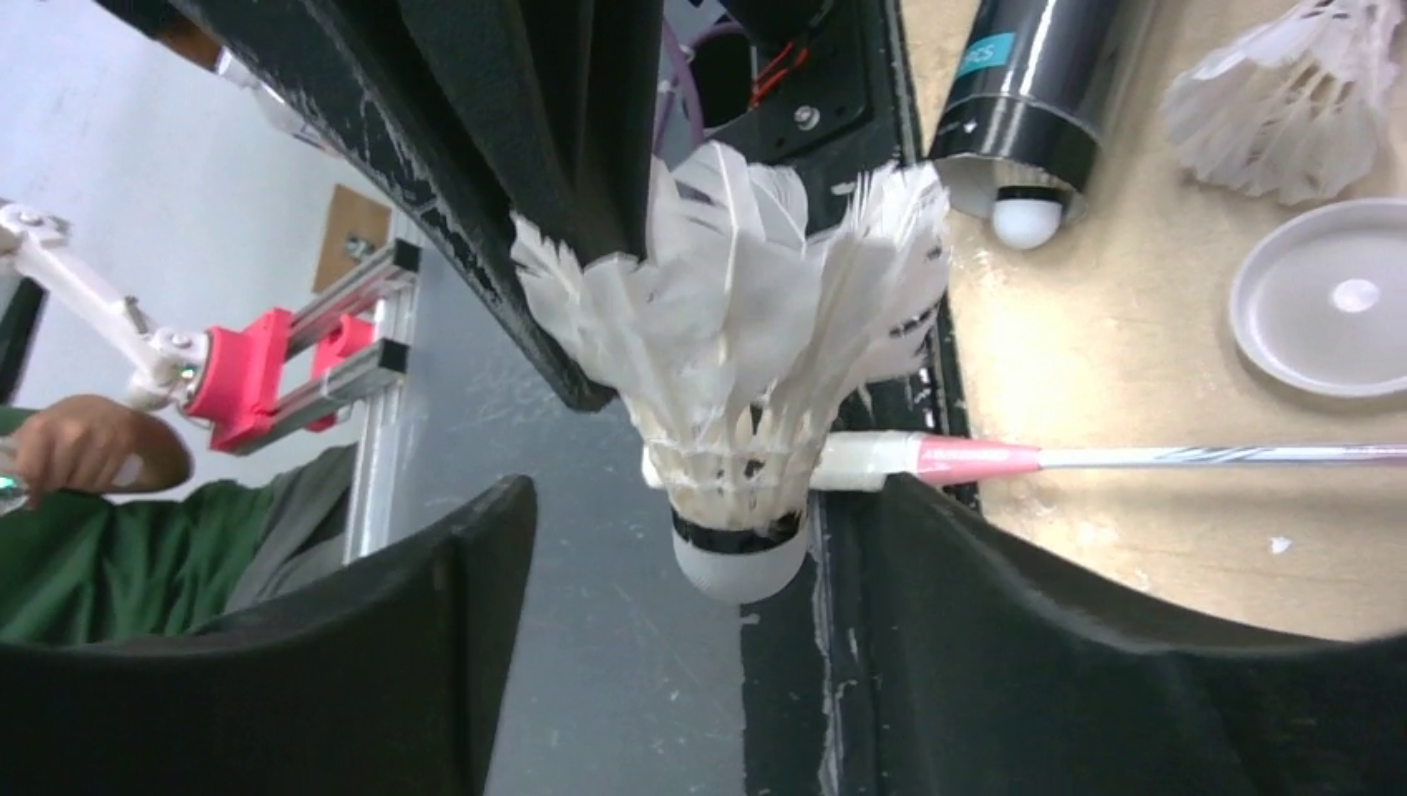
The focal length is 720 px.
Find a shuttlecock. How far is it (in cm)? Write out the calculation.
Position in the image: (735, 330)
Edge pixels: (629, 412), (941, 230)
Apparent size = √((941 − 629)² + (412 − 230)²) = 361 px
Actual size ≈ 5.3 cm
Distance = focal length × actual size / apparent size = 720 × 5.3 / 361 = 10.6 cm
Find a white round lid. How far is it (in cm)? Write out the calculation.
Position in the image: (1321, 281)
Edge pixels: (1318, 209), (1318, 393)
Apparent size = 393 − 209 = 184 px
Actual size ≈ 6.3 cm
Distance = focal length × actual size / apparent size = 720 × 6.3 / 184 = 24.7 cm
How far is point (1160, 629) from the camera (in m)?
0.069
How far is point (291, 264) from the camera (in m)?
2.503
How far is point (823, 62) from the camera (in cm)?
40.9
